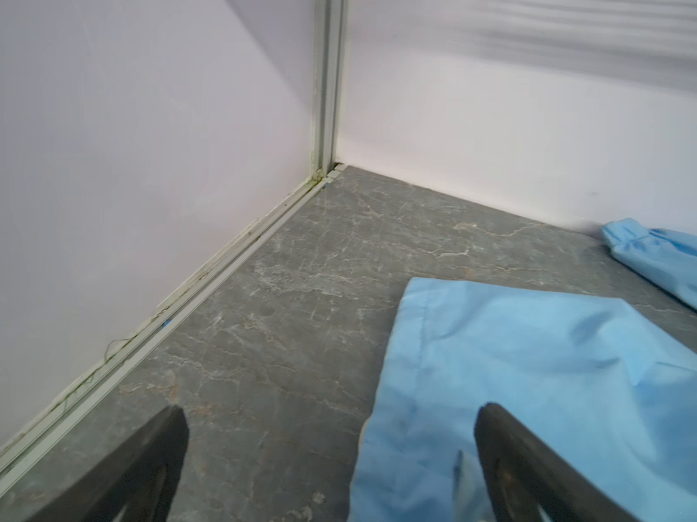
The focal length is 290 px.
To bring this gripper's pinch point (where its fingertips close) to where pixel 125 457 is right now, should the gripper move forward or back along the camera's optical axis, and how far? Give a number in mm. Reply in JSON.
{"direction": "back", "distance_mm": 31}

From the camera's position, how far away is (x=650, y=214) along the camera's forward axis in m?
0.410

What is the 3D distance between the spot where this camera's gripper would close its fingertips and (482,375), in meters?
0.124

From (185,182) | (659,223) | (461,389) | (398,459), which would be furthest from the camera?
(659,223)

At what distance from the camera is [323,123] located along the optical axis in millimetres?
488

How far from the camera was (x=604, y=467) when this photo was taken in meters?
0.141

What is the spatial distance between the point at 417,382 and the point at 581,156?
39.2cm

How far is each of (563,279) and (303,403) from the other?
1.038ft

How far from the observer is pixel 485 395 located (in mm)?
174

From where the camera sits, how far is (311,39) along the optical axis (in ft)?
1.341

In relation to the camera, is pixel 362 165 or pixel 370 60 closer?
pixel 370 60

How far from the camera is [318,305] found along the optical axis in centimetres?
28.3

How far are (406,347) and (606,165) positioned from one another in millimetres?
388

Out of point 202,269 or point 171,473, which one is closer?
point 171,473

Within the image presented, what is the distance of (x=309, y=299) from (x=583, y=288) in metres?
0.302

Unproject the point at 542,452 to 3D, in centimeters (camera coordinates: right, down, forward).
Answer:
(5.2, 4.8, 8.4)

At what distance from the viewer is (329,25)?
0.408 m

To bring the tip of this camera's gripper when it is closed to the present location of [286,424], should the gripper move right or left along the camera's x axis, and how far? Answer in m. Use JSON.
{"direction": "left", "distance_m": 0.036}

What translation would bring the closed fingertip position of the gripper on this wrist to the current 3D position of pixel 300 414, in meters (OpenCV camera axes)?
(-0.027, 0.054, 0.117)

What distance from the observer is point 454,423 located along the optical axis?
0.168 meters

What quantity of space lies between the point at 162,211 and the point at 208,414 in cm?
18.7

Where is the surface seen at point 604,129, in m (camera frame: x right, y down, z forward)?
(0.312, -0.151, 0.383)

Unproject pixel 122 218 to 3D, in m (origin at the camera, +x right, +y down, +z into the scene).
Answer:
(-0.199, -0.035, 0.242)

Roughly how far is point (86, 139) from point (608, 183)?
22.45 inches

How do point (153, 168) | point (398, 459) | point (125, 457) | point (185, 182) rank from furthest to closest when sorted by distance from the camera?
point (185, 182), point (153, 168), point (398, 459), point (125, 457)

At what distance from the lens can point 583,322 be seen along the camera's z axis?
0.630ft

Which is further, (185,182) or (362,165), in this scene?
(362,165)
